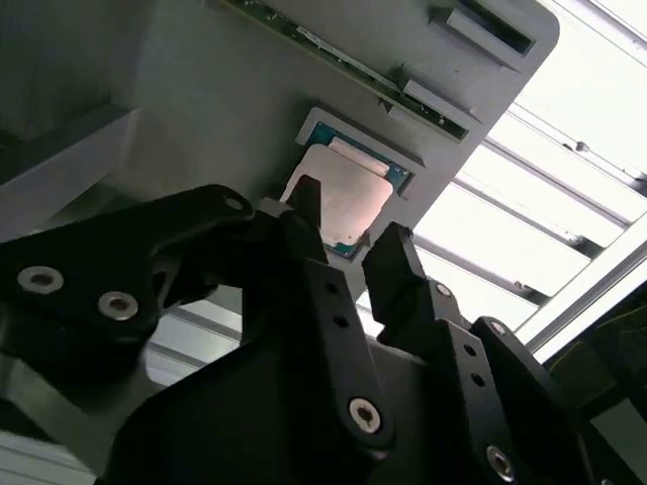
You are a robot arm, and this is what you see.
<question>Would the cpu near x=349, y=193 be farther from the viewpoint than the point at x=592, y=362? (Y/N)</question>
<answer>N</answer>
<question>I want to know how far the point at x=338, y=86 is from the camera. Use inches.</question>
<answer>Maybe 6.7 inches.</answer>
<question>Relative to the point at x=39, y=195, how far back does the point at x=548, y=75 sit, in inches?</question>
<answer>Estimated 1.6 inches.</answer>
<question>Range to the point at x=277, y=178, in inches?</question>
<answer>Its depth is about 7.7 inches.</answer>
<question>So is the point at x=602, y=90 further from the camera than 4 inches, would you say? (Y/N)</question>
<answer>Y</answer>
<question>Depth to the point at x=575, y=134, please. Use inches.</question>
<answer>The point at x=575, y=134 sits about 7.3 inches away.</answer>
